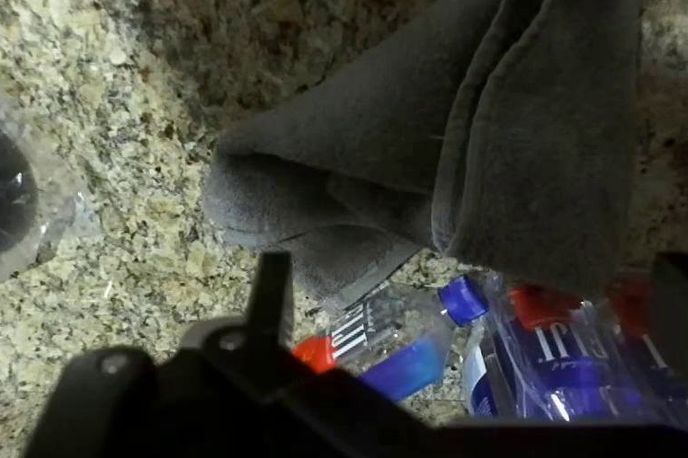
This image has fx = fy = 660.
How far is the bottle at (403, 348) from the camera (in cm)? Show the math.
True span ≈ 7.8 cm
Edges: (368, 295), (428, 384)
Span in the image = √((428 - 368)² + (384 - 295)²) = 107 px
Distance from the camera = focal length × true span / span in the image = 660 × 7.8 / 107 = 48.1 cm
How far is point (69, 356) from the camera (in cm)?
50.8
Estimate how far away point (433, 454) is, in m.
0.081
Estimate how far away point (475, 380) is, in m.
0.475
